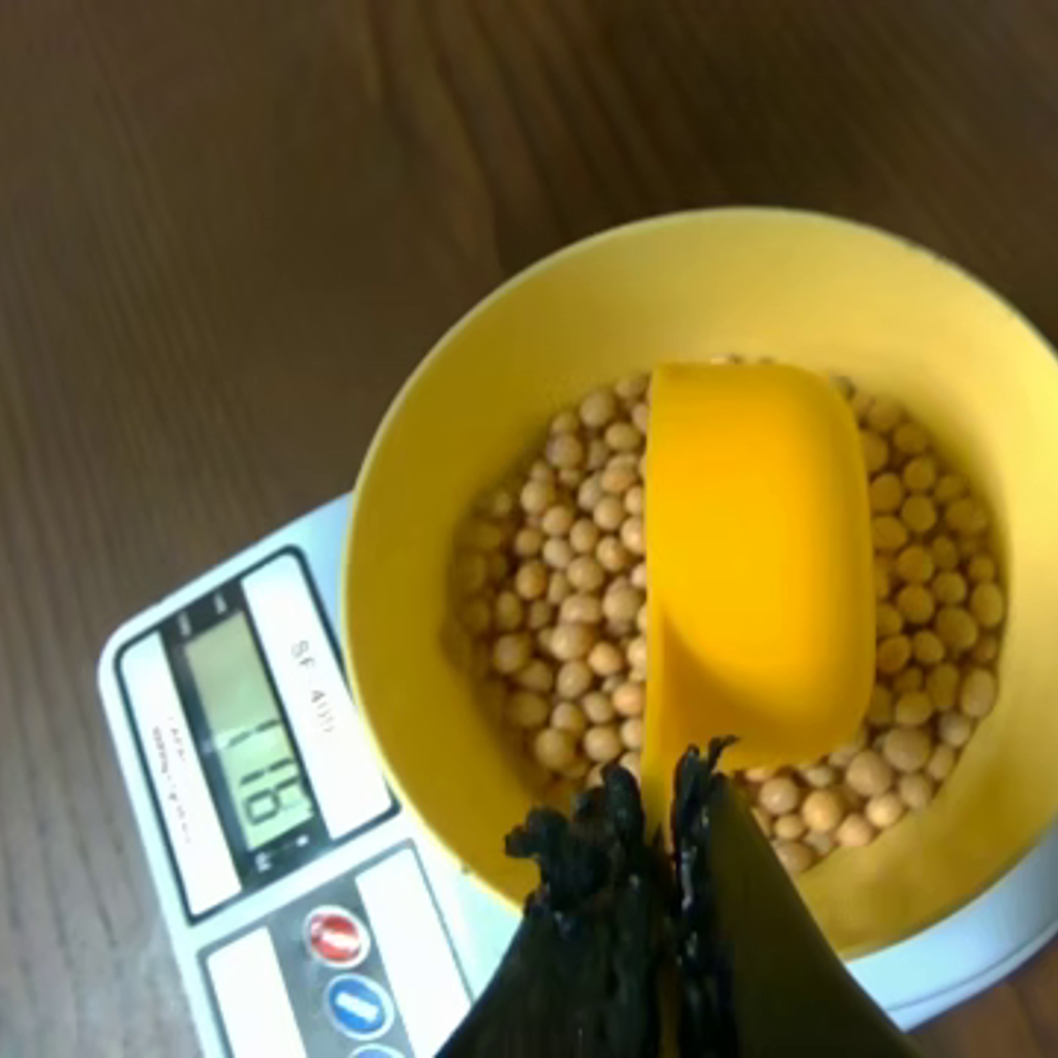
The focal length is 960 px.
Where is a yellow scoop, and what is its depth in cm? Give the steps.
Pixel: (753, 559)
Edge pixels: (758, 769), (762, 363)
Apparent size = sqrt((762 - 758)^2 + (769 - 363)^2) = 406 px
Real size ≈ 6.0 cm
Distance = focal length * real size / apparent size = 960 * 6.0 / 406 = 14.2 cm
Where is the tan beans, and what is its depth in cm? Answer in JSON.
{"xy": [936, 618], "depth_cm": 16.6}
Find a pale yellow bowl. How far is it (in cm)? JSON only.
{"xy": [436, 442], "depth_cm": 16.7}
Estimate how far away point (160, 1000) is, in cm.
21.7
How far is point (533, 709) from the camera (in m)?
0.174
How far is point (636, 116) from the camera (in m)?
0.273
